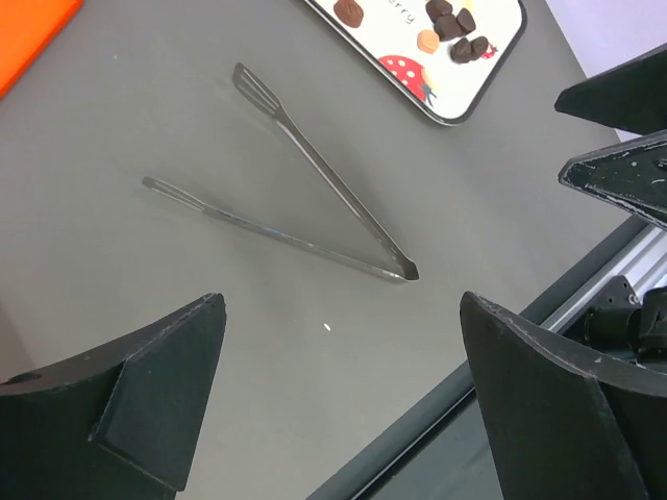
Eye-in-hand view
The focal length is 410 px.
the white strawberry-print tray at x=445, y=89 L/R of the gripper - right
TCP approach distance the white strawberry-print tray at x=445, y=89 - 39.1 centimeters
